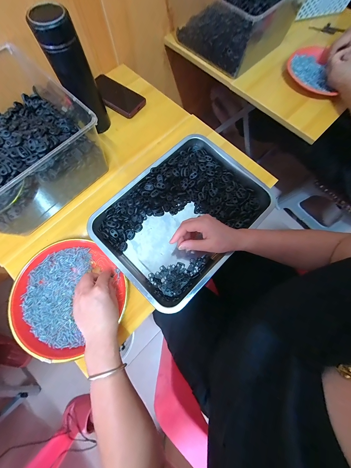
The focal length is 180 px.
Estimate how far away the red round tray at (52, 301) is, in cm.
36.1
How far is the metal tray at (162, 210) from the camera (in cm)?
38.8
